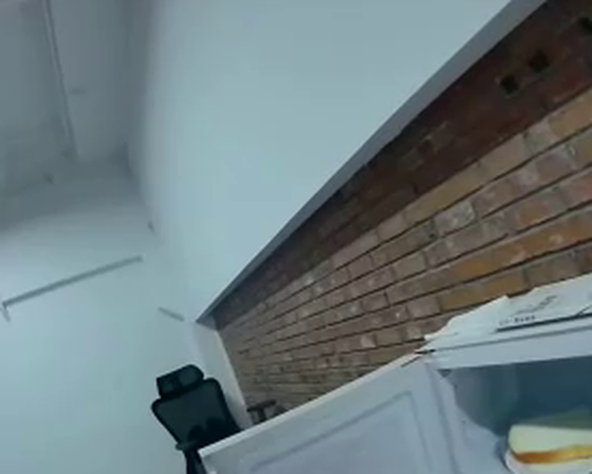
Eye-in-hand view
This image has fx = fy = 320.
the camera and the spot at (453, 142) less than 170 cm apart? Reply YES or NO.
YES
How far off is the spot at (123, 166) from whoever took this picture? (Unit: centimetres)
The range from the camera to the spot at (123, 166) is 287.2 cm.
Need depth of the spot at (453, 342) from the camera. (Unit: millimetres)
The z-distance from the camera to the spot at (453, 342) is 451 mm.
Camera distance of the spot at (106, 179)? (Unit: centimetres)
The depth of the spot at (106, 179) is 274.9 cm.
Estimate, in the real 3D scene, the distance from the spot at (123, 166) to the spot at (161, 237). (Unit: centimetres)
The spot at (123, 166) and the spot at (161, 237) sit about 87.4 cm from each other.
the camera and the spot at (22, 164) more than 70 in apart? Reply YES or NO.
YES
